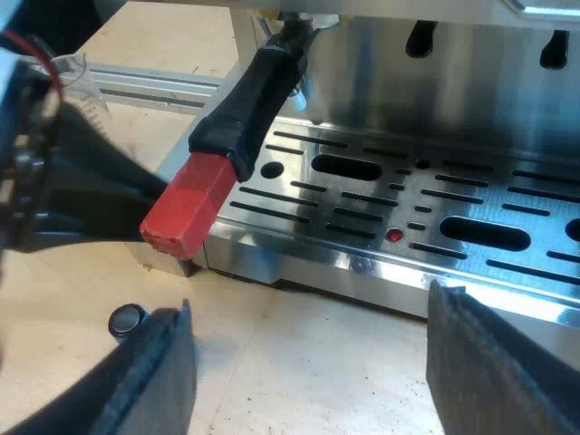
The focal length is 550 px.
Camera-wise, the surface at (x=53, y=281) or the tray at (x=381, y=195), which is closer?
tray at (x=381, y=195)
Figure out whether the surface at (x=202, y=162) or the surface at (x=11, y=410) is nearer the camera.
surface at (x=202, y=162)
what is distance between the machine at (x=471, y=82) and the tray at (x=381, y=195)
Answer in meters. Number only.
0.096
